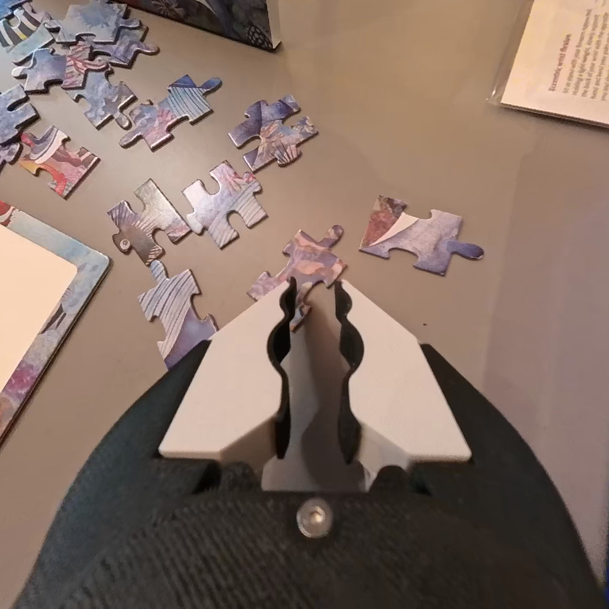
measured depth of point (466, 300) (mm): 150
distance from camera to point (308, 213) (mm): 174
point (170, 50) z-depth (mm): 213
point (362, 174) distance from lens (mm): 173
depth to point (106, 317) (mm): 180
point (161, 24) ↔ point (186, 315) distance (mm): 210
